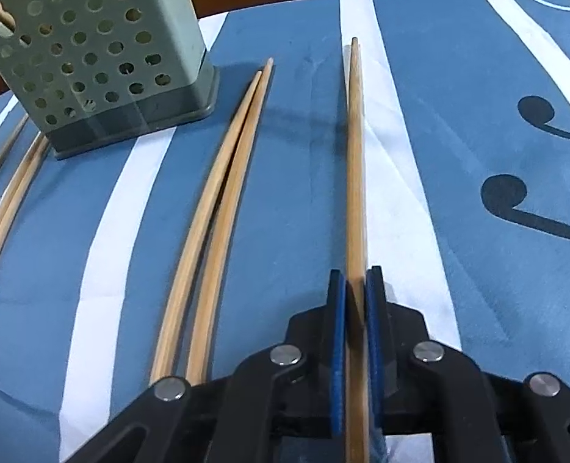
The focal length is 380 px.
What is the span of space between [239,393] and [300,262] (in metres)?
0.081

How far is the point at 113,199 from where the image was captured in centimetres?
19.3

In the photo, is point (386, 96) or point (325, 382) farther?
point (386, 96)

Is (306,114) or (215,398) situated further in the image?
(306,114)

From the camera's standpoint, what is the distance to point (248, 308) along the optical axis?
0.454 feet

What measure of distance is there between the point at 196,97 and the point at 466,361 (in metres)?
0.194

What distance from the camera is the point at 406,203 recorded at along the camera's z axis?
0.148 m

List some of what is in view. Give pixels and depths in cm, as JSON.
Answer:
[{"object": "holder", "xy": [89, 49], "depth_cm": 16.9}, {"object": "chopstick", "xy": [355, 157], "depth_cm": 16.4}]

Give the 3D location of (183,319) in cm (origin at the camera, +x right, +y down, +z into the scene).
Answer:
(-4.1, 3.5, 14.1)

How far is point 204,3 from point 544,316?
1.418 meters

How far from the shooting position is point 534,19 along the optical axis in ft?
0.705

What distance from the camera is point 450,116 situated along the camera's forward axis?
17.1 centimetres

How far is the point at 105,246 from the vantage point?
17.4 cm

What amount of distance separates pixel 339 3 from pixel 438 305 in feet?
0.872

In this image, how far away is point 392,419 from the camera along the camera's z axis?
0.064m

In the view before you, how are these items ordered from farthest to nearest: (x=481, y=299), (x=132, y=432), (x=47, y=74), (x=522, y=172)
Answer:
1. (x=47, y=74)
2. (x=522, y=172)
3. (x=481, y=299)
4. (x=132, y=432)

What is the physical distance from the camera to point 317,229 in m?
0.151

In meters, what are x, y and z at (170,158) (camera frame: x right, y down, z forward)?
(-0.065, -0.038, 0.199)
